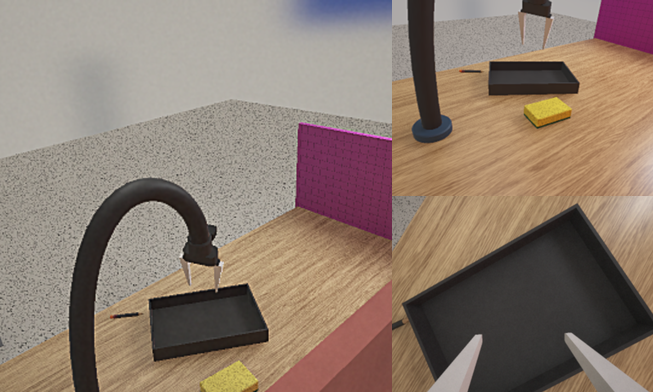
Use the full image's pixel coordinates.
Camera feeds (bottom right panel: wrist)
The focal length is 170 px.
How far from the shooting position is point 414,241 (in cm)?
27.9

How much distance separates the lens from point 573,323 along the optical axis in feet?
0.868

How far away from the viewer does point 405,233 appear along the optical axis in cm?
28.0

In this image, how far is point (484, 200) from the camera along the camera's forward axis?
0.280m

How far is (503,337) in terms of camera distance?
266 millimetres

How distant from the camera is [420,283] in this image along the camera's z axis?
0.275 m

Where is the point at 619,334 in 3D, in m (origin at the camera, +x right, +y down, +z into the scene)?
(0.138, 0.057, 0.257)

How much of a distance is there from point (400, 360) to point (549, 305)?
0.868 ft

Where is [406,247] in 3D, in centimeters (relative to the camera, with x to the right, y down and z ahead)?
(-21.1, -8.3, 27.9)

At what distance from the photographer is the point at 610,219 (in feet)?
0.898

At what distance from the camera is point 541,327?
10.44 inches

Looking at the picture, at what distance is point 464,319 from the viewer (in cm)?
26.8

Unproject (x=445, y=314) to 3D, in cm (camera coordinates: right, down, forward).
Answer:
(-12.9, 3.4, 26.9)
